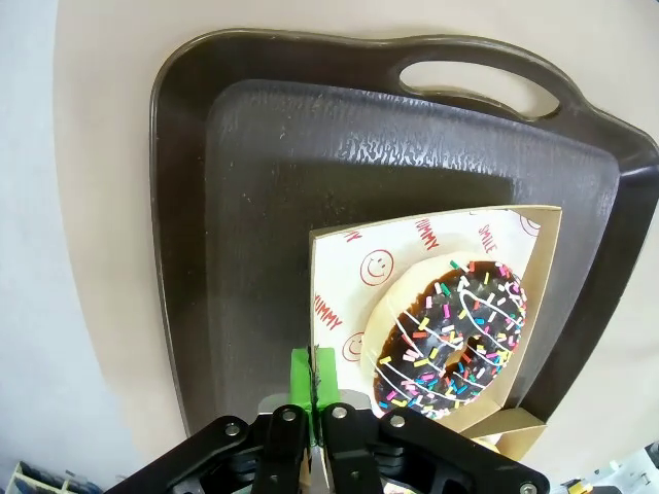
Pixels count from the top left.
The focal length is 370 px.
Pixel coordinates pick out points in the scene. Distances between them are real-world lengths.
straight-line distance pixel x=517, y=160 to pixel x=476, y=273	7.3 cm
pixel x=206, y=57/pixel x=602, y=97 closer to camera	pixel x=206, y=57
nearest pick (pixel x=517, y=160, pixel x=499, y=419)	pixel x=517, y=160
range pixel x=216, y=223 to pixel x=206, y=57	8.4 cm
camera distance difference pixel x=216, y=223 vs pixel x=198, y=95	3.6 cm
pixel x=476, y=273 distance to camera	16.6 cm
